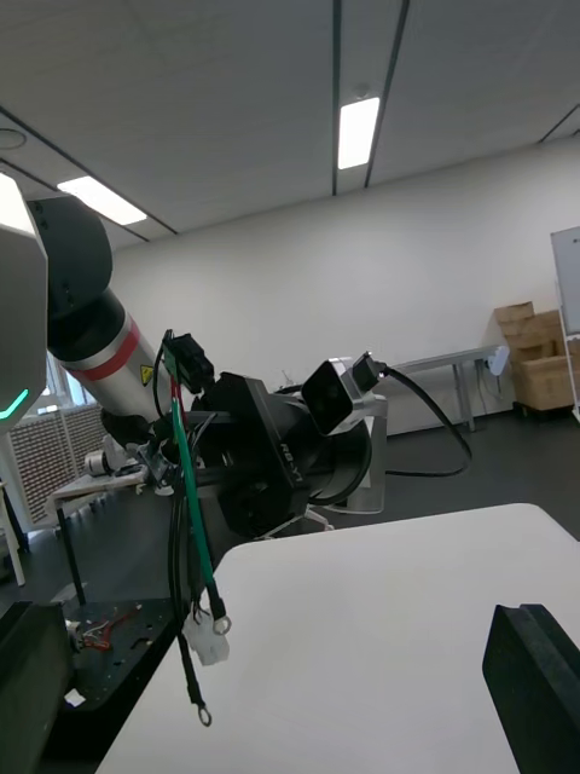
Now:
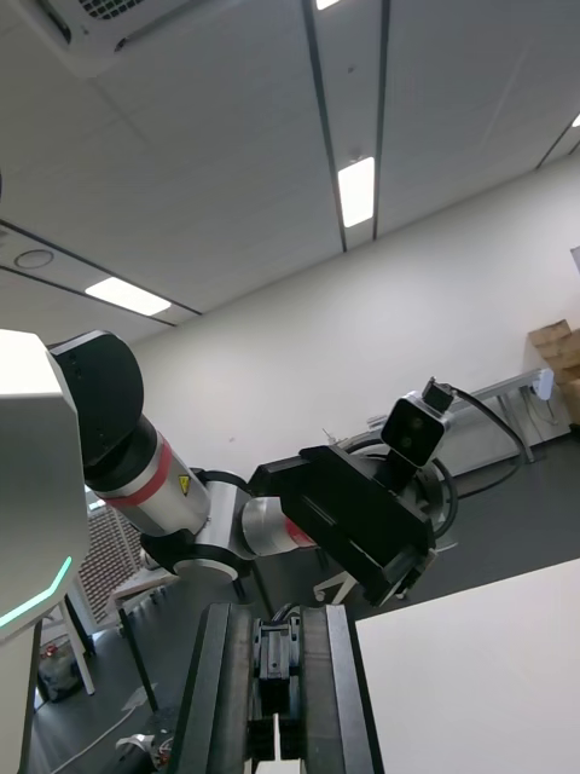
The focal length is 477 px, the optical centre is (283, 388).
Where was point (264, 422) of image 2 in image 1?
[225, 354]
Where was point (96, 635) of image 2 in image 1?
[31, 534]
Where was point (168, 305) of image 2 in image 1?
[144, 217]
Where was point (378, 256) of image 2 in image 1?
[366, 206]
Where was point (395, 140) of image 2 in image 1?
[405, 85]
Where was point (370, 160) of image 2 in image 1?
[376, 100]
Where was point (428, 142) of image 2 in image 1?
[437, 93]
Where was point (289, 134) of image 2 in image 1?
[297, 54]
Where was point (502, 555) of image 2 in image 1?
[427, 509]
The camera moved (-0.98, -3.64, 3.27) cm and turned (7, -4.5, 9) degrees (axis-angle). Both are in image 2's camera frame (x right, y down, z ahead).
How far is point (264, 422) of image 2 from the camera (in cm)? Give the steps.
Same point in image 1: (225, 354)
Lens distortion: small
Corrected for the turn = (225, 354) rotated by (-7, 4.5, -9) degrees = (263, 419)
Disparity in y = 419 − 422 = -3 px, too small to triangulate
Depth by eye ≈ 509.4 cm
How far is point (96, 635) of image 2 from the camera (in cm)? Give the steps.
Same point in image 1: (31, 534)
Lens distortion: small
Corrected for the turn = (31, 534) rotated by (-7, 4.5, -9) degrees = (96, 630)
Disparity in y = 630 − 635 = -5 px, too small to triangulate
Depth by eye ≈ 388.4 cm
